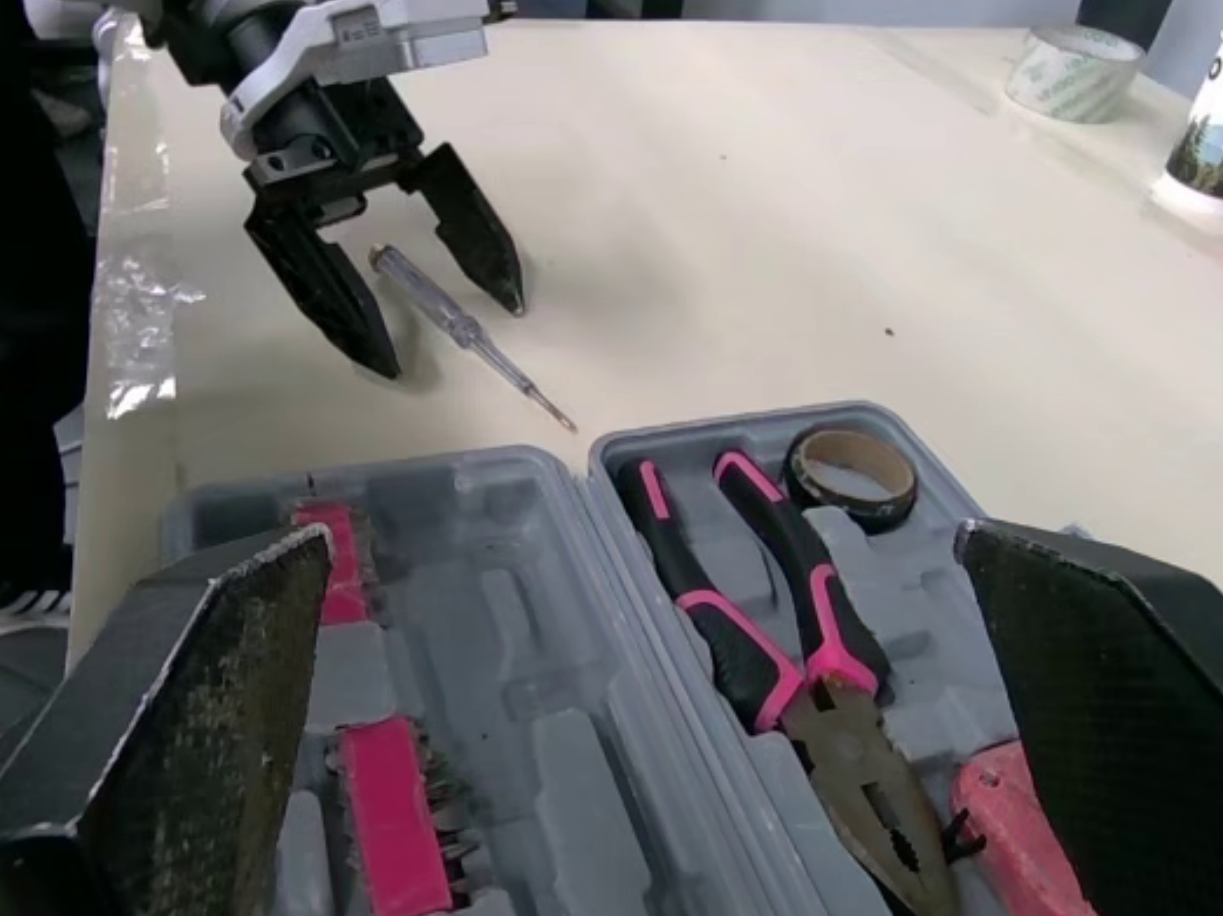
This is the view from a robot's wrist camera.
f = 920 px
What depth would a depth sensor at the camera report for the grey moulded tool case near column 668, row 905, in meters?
approximately 0.203 m

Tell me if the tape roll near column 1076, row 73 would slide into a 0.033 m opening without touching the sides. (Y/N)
N

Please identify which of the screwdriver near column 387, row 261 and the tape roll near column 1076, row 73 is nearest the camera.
the screwdriver

